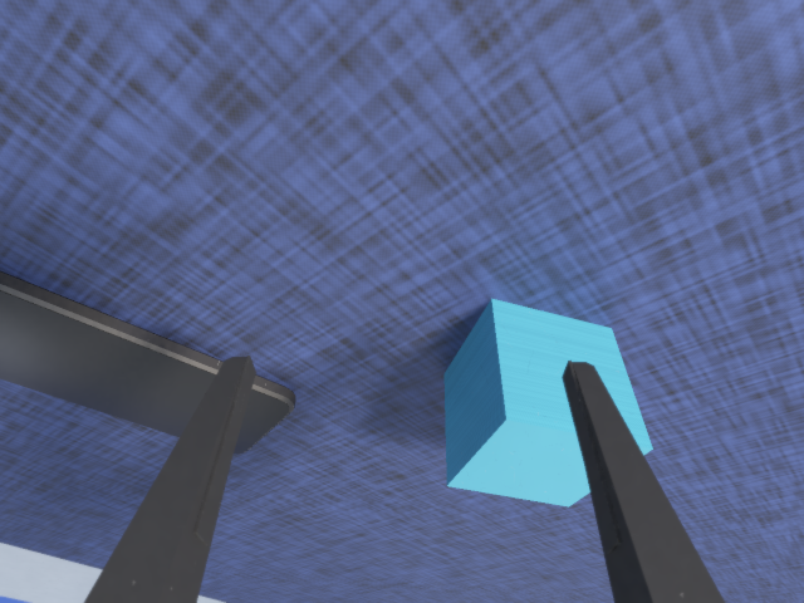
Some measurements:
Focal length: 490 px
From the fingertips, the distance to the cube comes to 5 centimetres.
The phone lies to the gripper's left.
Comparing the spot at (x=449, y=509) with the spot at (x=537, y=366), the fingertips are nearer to the spot at (x=537, y=366).
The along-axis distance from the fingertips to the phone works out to 5 centimetres.
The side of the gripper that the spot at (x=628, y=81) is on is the right.
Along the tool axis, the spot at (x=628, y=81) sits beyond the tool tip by 6 centimetres.
